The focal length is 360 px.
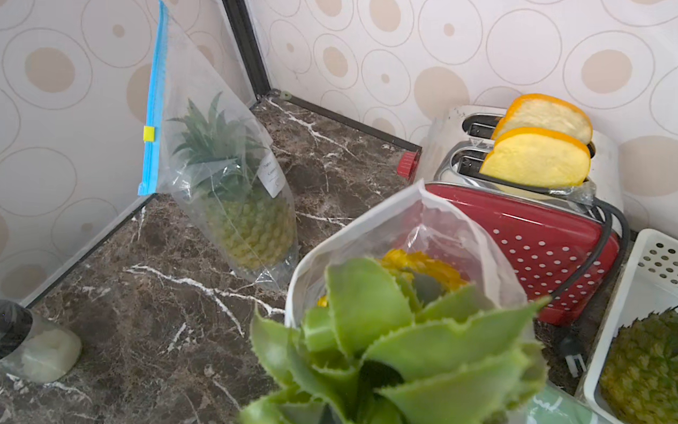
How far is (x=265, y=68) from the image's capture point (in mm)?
852

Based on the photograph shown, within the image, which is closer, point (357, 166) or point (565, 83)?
point (565, 83)

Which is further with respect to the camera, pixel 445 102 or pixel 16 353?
pixel 445 102

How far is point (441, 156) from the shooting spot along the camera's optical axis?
417 millimetres

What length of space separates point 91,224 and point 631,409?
0.851 metres

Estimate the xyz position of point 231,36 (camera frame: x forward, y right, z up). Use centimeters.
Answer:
(79.5, -22.0, 34.4)

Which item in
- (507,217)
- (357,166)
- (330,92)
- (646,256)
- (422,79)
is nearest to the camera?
(507,217)

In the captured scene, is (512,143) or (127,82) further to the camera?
(127,82)

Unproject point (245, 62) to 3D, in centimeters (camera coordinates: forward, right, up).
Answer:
(83.7, -20.1, 31.0)

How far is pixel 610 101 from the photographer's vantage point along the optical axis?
1.501ft

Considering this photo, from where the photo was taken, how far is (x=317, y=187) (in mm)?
662

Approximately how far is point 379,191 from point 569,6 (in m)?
0.368

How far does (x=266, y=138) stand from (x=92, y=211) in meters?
0.421

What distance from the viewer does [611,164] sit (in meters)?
0.381

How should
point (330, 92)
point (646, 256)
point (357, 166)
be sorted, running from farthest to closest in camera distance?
point (330, 92) → point (357, 166) → point (646, 256)

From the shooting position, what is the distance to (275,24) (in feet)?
2.447

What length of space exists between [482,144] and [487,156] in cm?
1.9

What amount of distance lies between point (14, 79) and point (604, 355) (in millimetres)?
808

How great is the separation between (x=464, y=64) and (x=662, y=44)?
251 millimetres

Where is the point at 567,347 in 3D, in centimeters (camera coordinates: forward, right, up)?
(41.6, 28.6, -15.7)

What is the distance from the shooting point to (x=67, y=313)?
57.8 cm

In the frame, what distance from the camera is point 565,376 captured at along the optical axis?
1.396 ft

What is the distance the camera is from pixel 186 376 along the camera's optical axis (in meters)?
0.499
